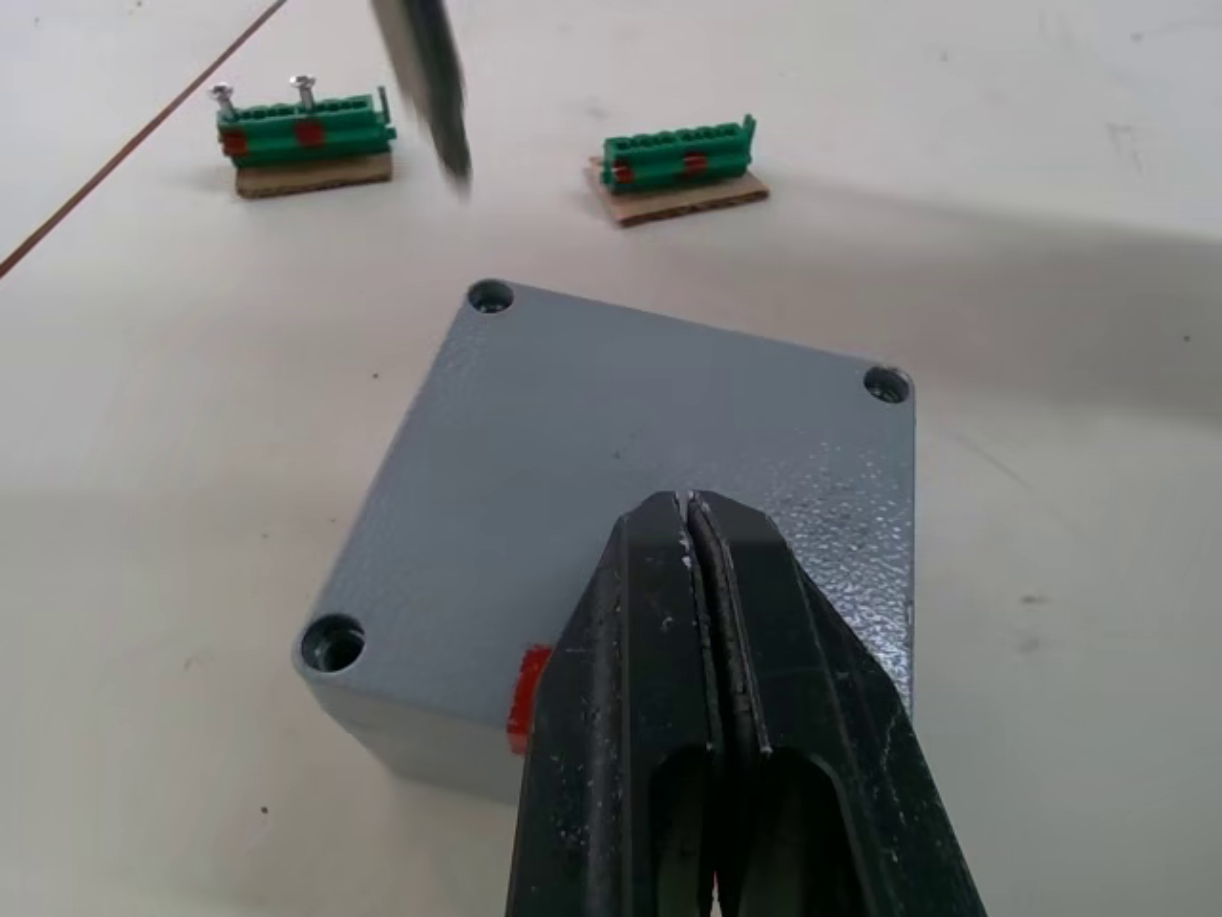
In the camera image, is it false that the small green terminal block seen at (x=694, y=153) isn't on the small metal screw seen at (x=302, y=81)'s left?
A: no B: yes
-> A: no
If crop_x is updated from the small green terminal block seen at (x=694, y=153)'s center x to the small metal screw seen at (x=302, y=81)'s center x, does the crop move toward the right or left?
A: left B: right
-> A: left
